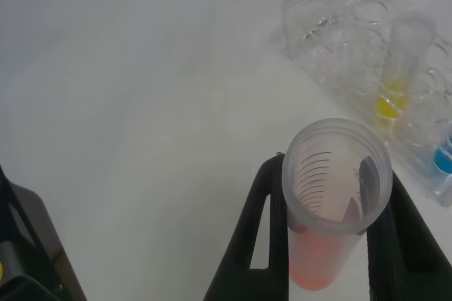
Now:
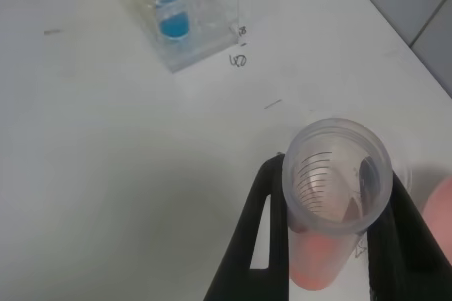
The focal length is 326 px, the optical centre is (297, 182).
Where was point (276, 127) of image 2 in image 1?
out of view
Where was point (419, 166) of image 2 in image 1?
out of view
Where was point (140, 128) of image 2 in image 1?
hidden
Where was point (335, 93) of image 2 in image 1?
out of view
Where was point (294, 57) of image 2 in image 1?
out of view
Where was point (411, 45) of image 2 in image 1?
out of view
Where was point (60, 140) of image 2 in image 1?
out of view
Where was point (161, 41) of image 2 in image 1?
[421, 172]
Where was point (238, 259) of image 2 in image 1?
on the gripper
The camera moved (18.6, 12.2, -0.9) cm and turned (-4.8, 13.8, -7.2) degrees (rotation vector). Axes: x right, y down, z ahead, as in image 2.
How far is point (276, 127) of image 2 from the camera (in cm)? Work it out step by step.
Same point in image 1: out of view, so can't triangulate
Depth by eye ≈ 33.4 cm
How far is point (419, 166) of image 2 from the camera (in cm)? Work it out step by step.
Same point in image 1: out of view, so can't triangulate
Depth by eye ≈ 35.3 cm
